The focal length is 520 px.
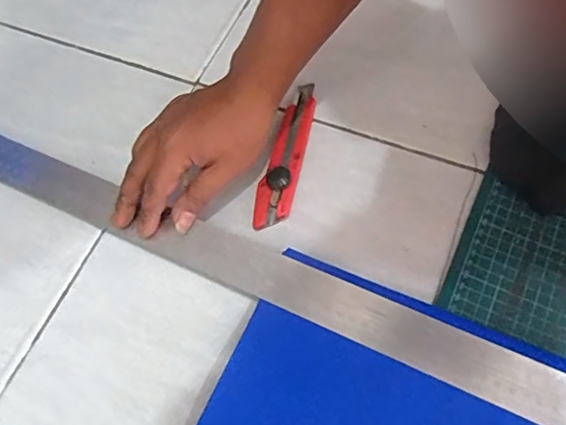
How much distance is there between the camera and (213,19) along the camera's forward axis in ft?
1.836

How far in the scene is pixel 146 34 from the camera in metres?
0.561

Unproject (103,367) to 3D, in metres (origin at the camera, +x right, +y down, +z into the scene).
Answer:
(-0.135, 0.118, 0.419)

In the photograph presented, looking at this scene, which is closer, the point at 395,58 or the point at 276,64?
the point at 276,64

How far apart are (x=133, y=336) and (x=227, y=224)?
0.375ft

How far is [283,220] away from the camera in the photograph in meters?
0.443

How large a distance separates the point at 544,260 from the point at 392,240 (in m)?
0.124

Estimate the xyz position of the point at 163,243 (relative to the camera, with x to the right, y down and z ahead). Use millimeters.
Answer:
(-97, 24, 439)

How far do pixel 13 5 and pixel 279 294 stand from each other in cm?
45.3

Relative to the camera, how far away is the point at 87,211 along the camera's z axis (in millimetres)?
466

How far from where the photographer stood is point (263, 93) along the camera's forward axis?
406 millimetres

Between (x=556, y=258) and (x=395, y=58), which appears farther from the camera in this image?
(x=395, y=58)

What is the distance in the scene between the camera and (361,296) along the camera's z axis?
0.397 m

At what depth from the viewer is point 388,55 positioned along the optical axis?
0.512 m

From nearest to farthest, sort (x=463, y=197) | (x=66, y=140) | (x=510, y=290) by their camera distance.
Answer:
1. (x=510, y=290)
2. (x=463, y=197)
3. (x=66, y=140)

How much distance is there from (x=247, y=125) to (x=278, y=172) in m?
0.054

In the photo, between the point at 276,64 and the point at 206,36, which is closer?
the point at 276,64

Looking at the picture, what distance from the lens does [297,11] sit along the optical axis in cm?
38.4

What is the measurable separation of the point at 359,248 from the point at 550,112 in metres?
0.221

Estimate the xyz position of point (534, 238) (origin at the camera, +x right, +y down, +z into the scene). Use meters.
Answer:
(0.209, 0.021, 0.411)

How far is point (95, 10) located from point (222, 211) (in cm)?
29.8

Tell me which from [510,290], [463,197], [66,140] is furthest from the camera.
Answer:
[66,140]

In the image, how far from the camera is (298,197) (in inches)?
17.73
